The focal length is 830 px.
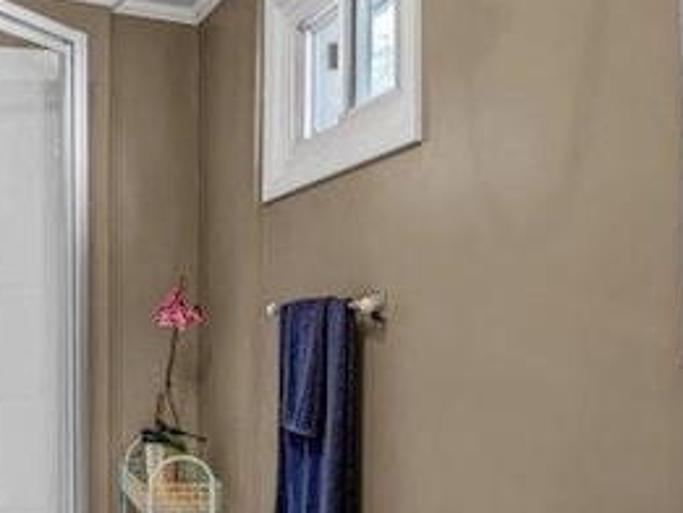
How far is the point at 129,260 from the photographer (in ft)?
9.91

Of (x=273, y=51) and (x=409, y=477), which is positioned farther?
(x=273, y=51)

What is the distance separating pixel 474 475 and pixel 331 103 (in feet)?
4.09

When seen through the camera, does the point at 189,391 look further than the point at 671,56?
Yes

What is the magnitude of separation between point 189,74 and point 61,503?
5.49ft

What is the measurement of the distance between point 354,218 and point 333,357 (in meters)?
0.36

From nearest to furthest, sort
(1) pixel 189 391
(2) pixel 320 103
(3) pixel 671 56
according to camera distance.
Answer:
1. (3) pixel 671 56
2. (2) pixel 320 103
3. (1) pixel 189 391

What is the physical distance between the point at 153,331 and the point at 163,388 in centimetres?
22

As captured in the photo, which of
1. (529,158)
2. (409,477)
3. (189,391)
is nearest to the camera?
(529,158)

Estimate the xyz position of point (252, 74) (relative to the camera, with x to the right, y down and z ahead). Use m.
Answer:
(-0.30, -0.58, 2.73)

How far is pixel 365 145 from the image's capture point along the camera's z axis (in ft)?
6.76

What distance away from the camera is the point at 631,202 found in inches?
51.6

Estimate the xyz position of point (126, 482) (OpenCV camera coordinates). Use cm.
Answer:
(-74, 79, 275)

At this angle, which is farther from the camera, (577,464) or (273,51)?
(273,51)

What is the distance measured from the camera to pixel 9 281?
2561mm

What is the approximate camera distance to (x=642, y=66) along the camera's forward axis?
4.28 ft

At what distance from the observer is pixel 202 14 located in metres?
3.18

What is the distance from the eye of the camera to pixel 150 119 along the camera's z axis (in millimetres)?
3106

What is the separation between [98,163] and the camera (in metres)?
2.98

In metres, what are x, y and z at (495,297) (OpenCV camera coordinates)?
(0.27, 0.08, 1.60)

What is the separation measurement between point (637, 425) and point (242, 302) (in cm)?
161

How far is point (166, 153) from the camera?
10.3ft

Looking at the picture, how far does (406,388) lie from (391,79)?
819 millimetres
